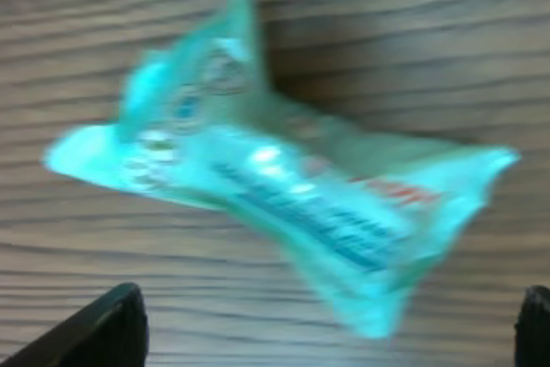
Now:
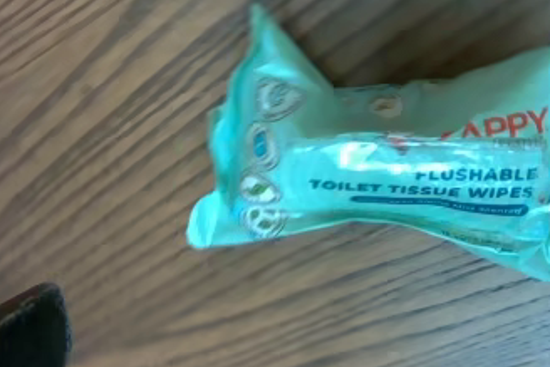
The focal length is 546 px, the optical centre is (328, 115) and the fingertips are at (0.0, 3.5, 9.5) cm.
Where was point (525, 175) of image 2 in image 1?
[394, 240]
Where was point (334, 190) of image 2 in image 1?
[230, 179]
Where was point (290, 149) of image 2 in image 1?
[214, 127]
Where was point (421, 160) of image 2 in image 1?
[321, 189]
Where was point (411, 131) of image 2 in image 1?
[331, 162]
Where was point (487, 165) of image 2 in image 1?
[370, 218]
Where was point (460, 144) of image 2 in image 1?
[360, 192]
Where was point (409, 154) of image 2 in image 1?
[314, 180]
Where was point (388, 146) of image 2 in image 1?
[301, 165]
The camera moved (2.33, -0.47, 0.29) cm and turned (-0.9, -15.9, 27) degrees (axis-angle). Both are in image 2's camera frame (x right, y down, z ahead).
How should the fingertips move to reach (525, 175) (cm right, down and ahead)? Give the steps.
Match in image 1: (394, 240)
Lens distortion: small
With the camera's turn undone = (394, 240) rotated by (0.9, 15.9, -27) degrees = (605, 157)
Disparity in x = 605 - 525 = 80 px
Pixels from centre = 605 - 328 = 277 px
Depth = (focal length * move right - pixels from centre * move ahead) / disparity = (546 * 2.33 - 277 * 0.29) / 80 = (1272.18 - 80.33) / 80 = 1191.85 / 80 = 14.9 cm
Right of the camera = (x - centre x) * depth / focal length = (525 - 328) * 14.9 / 546 = 5.4 cm
Down from the camera = (y - centre y) * depth / focal length = (175 - 115) * 14.9 / 546 = 1.6 cm
From the fingertips = (right, down, depth) - fingertips = (5.4, 1.6, 14.9) - (0.0, 3.5, 9.5) = (5.4, -1.9, 5.4) cm
Between the fingers? no
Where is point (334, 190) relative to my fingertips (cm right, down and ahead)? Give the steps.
Match in image 1: (230, 179)
Lens distortion: small
With the camera's turn undone = (230, 179) rotated by (0.9, 15.9, -27) degrees = (415, 173)
Disparity in x = 415 - 334 = 81 px
Pixels from centre = 415 - 328 = 87 px
Depth = (focal length * move right - pixels from centre * move ahead) / disparity = (546 * 2.33 - 87 * 0.29) / 81 = (1272.18 - 25.23) / 81 = 1246.95 / 81 = 15.4 cm
Right of the camera = (x - centre x) * depth / focal length = (334 - 328) * 15.4 / 546 = 0.2 cm
Down from the camera = (y - centre y) * depth / focal length = (190 - 115) * 15.4 / 546 = 2.1 cm
From the fingertips = (right, down, depth) - fingertips = (0.2, 2.1, 15.4) - (0.0, 3.5, 9.5) = (0.2, -1.4, 5.9) cm
Between the fingers? no
